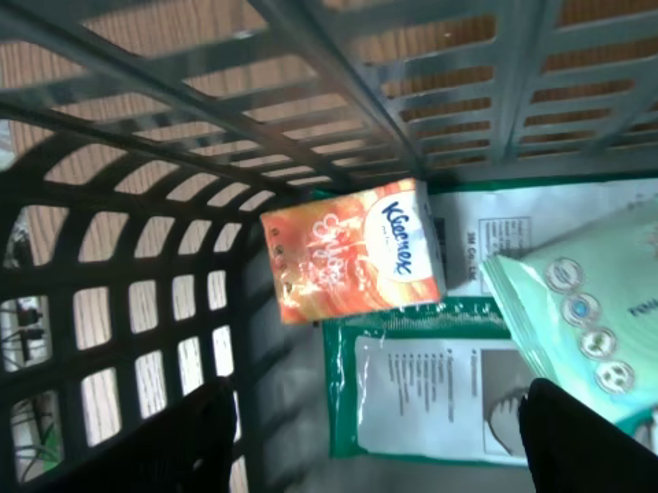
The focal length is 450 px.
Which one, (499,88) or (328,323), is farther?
(328,323)

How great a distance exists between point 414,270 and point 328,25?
119mm

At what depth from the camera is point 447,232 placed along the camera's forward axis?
0.662 feet

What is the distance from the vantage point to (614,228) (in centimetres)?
17.0

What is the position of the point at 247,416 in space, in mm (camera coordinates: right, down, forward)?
(-43, 91, 242)

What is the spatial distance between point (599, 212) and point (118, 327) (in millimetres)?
201

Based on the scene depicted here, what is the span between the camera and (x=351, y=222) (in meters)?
0.187

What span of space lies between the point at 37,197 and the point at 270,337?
0.452 ft

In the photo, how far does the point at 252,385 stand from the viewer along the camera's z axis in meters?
0.245

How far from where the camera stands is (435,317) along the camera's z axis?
0.206 meters

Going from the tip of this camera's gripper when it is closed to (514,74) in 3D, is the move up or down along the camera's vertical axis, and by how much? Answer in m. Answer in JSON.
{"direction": "up", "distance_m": 0.073}

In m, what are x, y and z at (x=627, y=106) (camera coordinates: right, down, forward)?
(0.088, -0.042, 0.122)

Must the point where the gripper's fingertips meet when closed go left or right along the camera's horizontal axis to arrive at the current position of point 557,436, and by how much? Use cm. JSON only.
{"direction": "right", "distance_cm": 3.1}

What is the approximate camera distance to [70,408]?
16.0cm

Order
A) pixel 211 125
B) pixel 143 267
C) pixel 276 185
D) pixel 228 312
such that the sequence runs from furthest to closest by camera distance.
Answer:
1. pixel 228 312
2. pixel 276 185
3. pixel 143 267
4. pixel 211 125

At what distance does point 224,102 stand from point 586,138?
0.424 ft

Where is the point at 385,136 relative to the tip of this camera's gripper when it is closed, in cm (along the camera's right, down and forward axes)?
(1.0, -7.0, 4.9)

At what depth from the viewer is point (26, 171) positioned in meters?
0.128

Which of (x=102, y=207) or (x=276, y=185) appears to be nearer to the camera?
(x=102, y=207)

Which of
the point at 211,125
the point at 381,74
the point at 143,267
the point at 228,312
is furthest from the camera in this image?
the point at 228,312

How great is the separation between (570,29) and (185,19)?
0.222ft

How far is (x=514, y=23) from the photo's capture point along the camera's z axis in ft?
0.249

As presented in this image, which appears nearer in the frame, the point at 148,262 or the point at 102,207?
the point at 102,207

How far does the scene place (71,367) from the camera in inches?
6.33

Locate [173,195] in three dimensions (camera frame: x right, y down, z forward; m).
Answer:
(-0.059, -0.020, 0.176)

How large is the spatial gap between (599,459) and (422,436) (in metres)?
0.164

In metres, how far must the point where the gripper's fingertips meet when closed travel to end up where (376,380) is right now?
0.129
